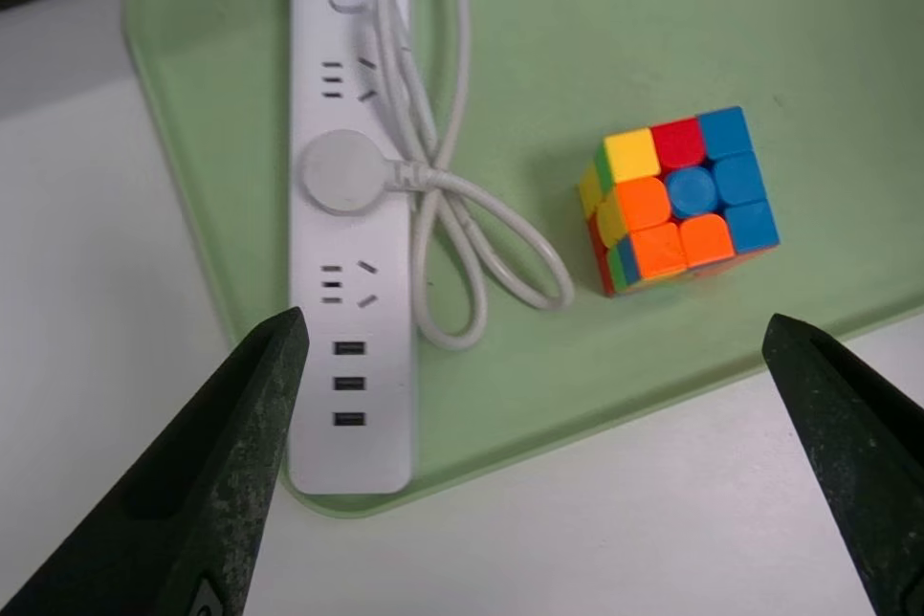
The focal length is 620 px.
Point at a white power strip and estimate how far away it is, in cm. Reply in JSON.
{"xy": [350, 249], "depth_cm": 24.7}
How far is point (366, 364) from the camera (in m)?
0.246
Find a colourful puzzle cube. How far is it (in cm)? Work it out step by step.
Position in the image: (681, 199)
Edges: (657, 125), (692, 273)
Apparent span = √((692 - 657)² + (273 - 125)²) = 152 px
Physical span ≈ 5.7 cm
Depth = focal length × physical span / apparent span = 620 × 5.7 / 152 = 23.2 cm
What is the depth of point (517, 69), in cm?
28.5
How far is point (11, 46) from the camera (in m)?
0.282
